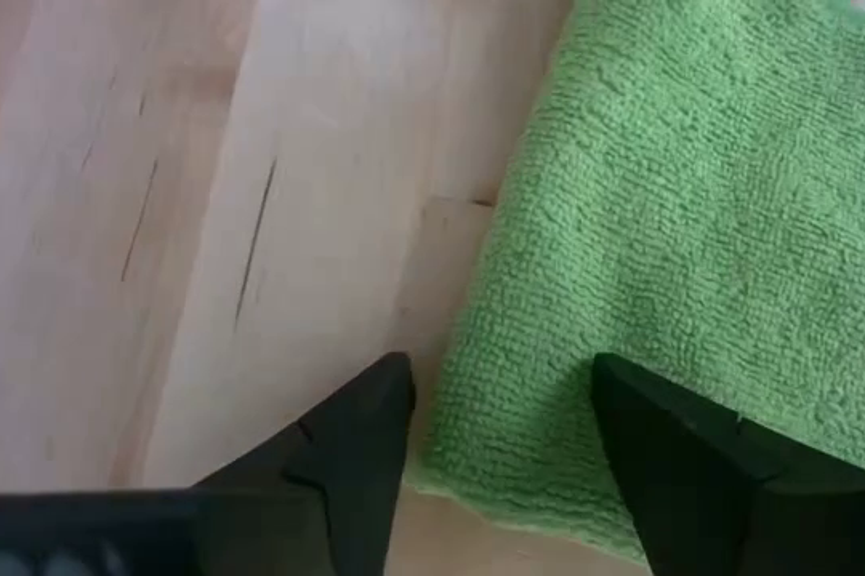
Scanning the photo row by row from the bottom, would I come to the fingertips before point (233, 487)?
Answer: No
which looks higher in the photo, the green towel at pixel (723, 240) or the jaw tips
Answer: The green towel at pixel (723, 240)
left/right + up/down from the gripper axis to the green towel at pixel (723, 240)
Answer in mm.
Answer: Right 46 millimeters; up 26 millimeters
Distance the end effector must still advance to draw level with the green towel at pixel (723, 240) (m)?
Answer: 0.015 meters
